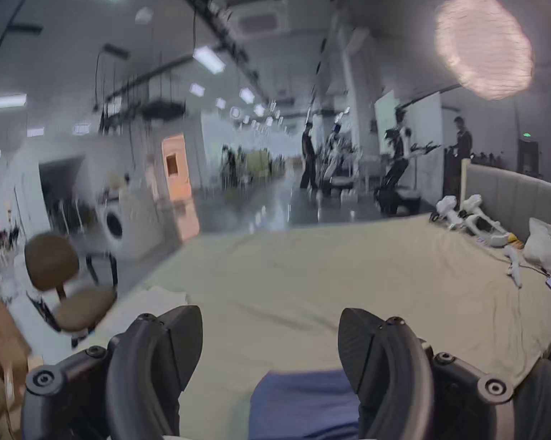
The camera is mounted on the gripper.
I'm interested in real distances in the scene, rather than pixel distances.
The estimated distance from pixel (210, 375) to pixel (356, 106) is 6.7m.
In camera coordinates, pixel (423, 180) has a depth of 2.9m.
Measured from the camera, pixel (236, 155) is 7.0m away.
In this image, the depth of pixel (400, 205) is roughly 2.6m.
Pixel (126, 212) has a depth from the camera of 2.0m.
Pixel (356, 106) lies at roughly 5.2m from the camera.
